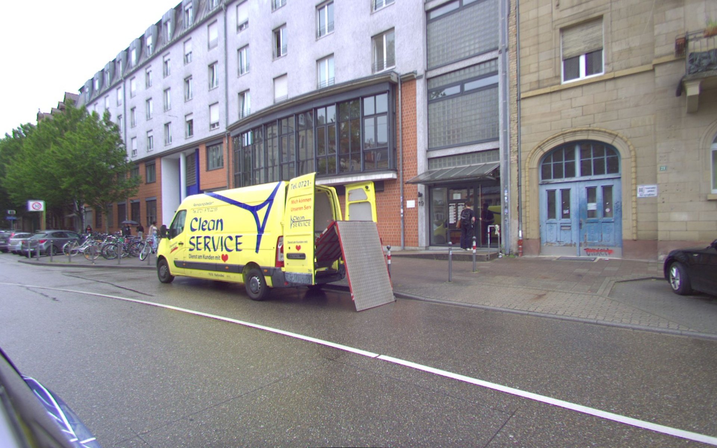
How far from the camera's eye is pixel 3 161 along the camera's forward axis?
4283cm

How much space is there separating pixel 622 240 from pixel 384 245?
26.7 ft

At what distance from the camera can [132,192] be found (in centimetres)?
3066

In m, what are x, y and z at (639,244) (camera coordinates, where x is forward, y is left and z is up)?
(10.80, -8.30, -0.61)

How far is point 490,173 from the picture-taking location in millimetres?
12070

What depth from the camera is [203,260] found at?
9.10 meters

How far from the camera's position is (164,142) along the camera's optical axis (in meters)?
31.1

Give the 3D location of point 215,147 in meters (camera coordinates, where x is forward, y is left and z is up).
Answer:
(26.21, 9.65, 5.16)

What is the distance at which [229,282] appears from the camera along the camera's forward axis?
27.9 ft

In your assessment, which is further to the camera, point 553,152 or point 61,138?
point 61,138

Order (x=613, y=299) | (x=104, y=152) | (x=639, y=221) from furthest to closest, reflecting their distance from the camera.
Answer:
(x=104, y=152) → (x=639, y=221) → (x=613, y=299)

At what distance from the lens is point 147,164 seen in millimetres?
33246

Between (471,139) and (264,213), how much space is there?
969cm

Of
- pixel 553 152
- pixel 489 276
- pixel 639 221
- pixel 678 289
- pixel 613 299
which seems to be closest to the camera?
pixel 613 299

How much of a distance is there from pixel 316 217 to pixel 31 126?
2187 inches

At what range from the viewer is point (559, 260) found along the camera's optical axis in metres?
11.6

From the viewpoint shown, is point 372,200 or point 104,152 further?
point 104,152

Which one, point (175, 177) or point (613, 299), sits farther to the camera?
point (175, 177)

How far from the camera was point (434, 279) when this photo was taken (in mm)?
9305

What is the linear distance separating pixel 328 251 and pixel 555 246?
8.61m

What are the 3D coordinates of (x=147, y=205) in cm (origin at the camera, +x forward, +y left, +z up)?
(3377, 1865, 150)

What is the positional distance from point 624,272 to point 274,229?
850cm

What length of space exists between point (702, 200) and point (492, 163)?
5.90 m
